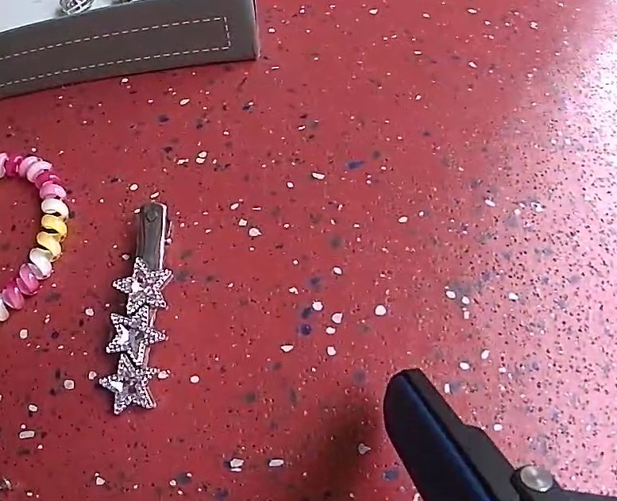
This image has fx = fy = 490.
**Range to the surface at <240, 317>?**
roughly 5.4 in

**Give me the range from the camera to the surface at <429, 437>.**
roughly 3.7 in

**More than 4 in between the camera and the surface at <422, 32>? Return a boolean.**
true

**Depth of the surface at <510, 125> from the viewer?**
roughly 6.9 in

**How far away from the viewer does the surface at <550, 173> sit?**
roughly 6.5 in

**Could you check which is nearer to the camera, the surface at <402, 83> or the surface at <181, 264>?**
the surface at <181, 264>

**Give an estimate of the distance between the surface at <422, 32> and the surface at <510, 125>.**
roughly 2.3 in

